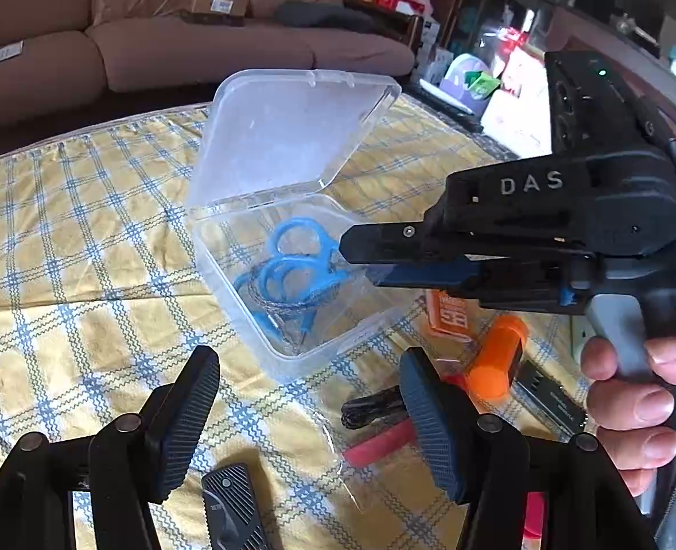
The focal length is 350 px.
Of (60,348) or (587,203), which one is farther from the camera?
(60,348)

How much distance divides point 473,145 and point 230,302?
0.490m

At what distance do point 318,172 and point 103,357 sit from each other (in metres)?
0.174

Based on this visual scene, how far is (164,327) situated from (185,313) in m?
0.015

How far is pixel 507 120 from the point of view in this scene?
57.0 centimetres

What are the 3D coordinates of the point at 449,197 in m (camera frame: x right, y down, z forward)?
(0.037, -0.025, 0.111)

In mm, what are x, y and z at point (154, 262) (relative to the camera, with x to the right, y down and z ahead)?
(-108, -7, 189)

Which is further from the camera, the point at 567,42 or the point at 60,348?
the point at 567,42

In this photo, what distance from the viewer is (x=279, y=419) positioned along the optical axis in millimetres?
156

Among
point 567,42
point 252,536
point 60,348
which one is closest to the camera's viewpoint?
point 252,536

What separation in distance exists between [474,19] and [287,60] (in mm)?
2061

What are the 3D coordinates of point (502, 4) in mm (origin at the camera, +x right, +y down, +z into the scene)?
(1482, -2276, 2142)

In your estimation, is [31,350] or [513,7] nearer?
[31,350]

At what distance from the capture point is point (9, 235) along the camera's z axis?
0.168 m

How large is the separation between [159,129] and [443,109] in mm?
531

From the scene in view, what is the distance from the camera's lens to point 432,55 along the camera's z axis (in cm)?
184.7

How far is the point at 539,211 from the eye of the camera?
0.306ft

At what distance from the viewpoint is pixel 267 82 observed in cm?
11.9

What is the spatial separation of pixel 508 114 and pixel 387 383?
601mm

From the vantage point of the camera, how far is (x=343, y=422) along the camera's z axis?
15.7 cm

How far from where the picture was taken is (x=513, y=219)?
10.0 centimetres

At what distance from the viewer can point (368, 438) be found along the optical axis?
0.161 meters

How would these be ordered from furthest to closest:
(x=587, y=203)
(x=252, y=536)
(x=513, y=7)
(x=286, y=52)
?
(x=513, y=7) > (x=286, y=52) > (x=252, y=536) > (x=587, y=203)
